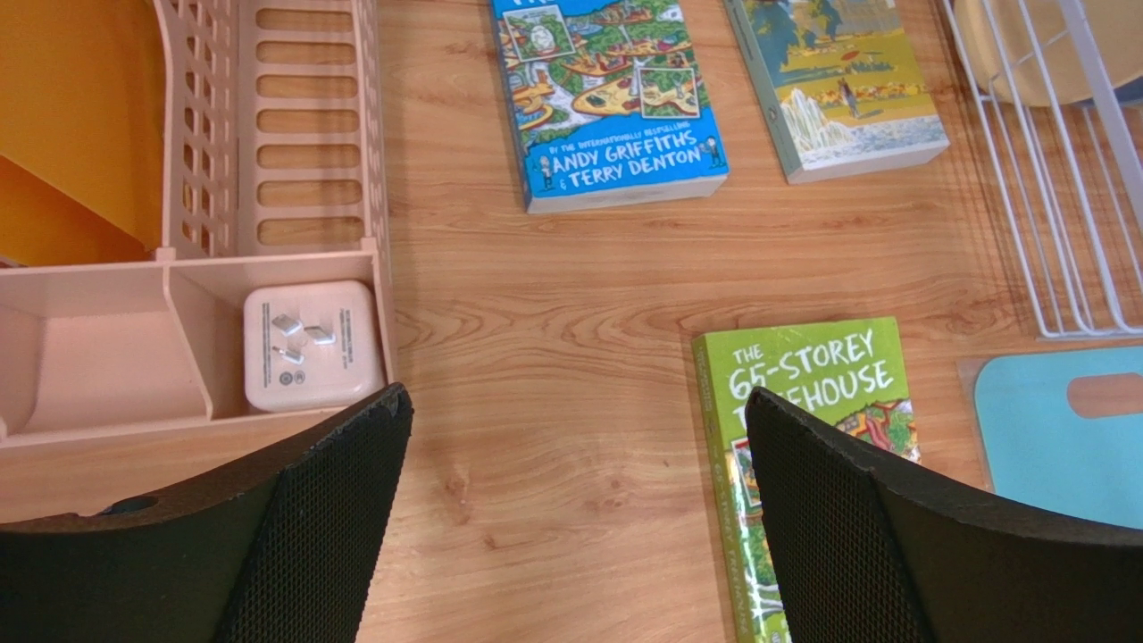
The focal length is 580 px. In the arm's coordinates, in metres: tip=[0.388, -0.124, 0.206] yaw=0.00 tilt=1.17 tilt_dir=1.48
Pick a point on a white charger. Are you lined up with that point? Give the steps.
White charger: at (308, 346)
Spot straight below the gripper: (509, 452)
Error right in the picture ≈ -0.099 m
Error up in the picture ≈ 0.041 m
Picture right, in the arm's axes = (cos(yaw), sin(yaw)) = (cos(0.00), sin(0.00)) = (1.000, 0.000)
Picture up, in the arm's axes = (-sin(yaw), cos(yaw)) = (0.000, 1.000)
Move = error right * picture right + error up * picture up = -0.099 * (1.000, 0.000) + 0.041 * (0.000, 1.000) = (-0.099, 0.041) m
New position = tip + move = (0.388, -0.124) + (-0.099, 0.041) = (0.289, -0.083) m
Distance to move = sqrt((-0.099)^2 + 0.041^2) = 0.107 m
Lined up (within 0.02 m)? 0.107 >= 0.02, so no
